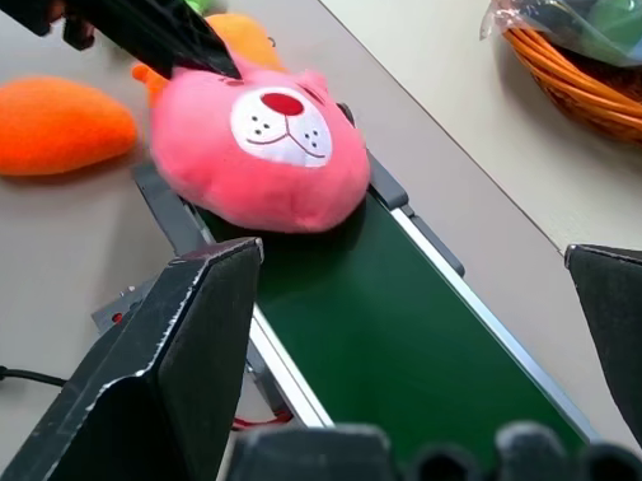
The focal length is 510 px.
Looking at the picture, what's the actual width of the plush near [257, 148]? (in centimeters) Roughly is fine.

Looks like 9 centimeters.

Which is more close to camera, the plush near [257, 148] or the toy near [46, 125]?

The closer one is the plush.

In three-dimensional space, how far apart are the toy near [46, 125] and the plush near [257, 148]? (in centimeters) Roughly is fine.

roughly 17 centimeters

